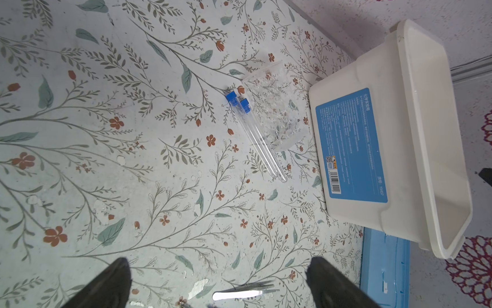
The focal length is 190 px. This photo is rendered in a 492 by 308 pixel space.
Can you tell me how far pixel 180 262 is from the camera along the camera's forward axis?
0.796 feet

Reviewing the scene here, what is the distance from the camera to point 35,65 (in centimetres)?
17.3

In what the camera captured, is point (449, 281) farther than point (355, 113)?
Yes

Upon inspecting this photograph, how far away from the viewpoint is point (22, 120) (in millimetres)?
163

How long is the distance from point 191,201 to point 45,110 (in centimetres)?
18.8

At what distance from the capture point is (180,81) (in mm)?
268

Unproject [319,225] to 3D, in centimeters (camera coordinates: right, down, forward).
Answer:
(15.4, 14.4, 42.8)

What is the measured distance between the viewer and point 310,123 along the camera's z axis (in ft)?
1.458

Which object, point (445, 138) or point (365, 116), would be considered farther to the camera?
point (445, 138)

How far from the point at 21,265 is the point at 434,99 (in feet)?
2.282

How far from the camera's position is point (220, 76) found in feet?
1.023

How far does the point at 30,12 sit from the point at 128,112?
129 mm

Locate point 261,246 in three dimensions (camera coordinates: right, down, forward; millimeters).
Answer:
(23, 147, 326)

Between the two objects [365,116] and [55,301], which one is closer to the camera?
[55,301]

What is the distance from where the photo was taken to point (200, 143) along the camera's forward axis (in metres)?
0.278

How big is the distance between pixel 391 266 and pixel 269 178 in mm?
504

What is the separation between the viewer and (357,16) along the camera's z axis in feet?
1.740
